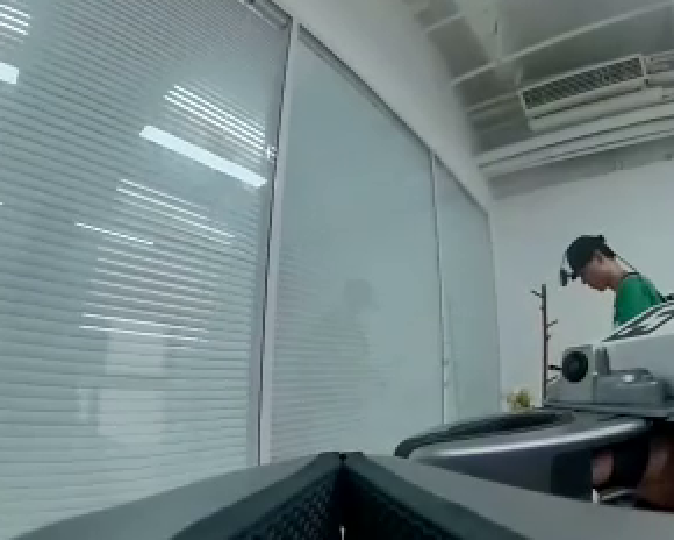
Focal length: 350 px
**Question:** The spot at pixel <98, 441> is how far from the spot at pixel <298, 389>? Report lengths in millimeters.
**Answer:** 500 mm.

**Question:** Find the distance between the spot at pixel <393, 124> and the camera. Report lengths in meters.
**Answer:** 1.61 m.

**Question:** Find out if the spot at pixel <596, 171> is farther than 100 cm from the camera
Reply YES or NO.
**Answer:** YES.

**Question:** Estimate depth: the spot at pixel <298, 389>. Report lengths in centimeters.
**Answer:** 90 cm.

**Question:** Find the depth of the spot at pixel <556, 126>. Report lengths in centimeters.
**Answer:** 226 cm.

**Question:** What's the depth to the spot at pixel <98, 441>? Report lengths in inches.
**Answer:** 21 in.

